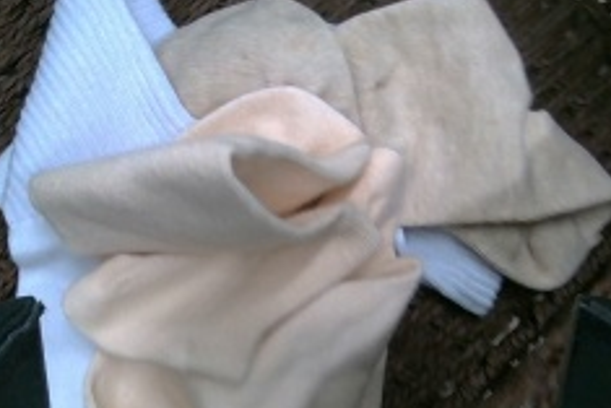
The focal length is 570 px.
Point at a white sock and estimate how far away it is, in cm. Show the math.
Pixel: (458, 274)
Edge pixels: (432, 287), (462, 242)
Size in pixels = √((462 - 432)² + (287 - 242)²) = 54 px
Actual size ≈ 2.0 cm
Depth = focal length · actual size / size in pixels = 570 · 2.0 / 54 = 21.1 cm
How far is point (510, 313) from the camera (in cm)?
21.2
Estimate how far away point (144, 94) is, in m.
0.18
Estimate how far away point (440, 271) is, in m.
0.20
